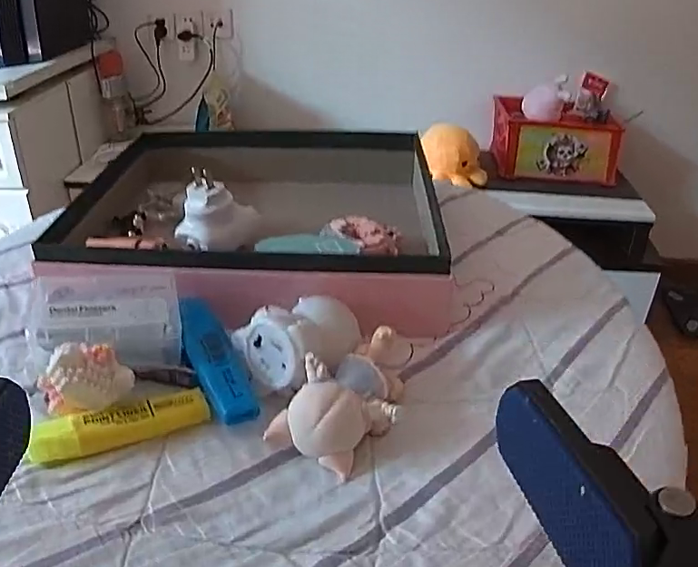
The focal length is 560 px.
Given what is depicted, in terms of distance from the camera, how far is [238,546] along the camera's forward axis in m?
0.228

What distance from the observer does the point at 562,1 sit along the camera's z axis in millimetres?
1307

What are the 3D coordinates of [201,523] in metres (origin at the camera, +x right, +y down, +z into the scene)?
(-0.064, 0.112, 0.236)

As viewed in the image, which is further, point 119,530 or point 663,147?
point 663,147

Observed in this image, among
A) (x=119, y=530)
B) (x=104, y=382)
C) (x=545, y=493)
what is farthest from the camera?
(x=104, y=382)

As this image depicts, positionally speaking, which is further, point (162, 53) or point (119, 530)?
point (162, 53)

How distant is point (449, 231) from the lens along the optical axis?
0.474 meters

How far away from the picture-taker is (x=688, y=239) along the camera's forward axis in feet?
5.417

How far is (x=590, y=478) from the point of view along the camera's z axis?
3.24 inches

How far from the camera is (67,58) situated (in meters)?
1.205

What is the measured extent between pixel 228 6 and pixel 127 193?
3.677ft

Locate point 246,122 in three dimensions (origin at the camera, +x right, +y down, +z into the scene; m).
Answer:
(-0.291, -0.466, 1.552)

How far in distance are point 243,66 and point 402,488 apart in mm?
1429

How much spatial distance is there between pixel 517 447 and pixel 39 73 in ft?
4.409

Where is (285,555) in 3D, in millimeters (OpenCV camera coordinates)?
(-24, 121, 225)

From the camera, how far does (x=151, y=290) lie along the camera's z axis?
0.314 m

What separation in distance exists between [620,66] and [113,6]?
1.485 m

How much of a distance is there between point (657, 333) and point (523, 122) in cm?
75.2

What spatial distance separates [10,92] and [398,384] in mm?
1112

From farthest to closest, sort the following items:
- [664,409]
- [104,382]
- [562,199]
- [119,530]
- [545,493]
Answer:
[562,199] > [664,409] > [104,382] > [119,530] > [545,493]

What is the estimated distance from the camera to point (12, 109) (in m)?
1.023

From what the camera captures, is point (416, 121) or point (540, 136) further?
point (416, 121)

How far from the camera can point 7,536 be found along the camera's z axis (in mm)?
209
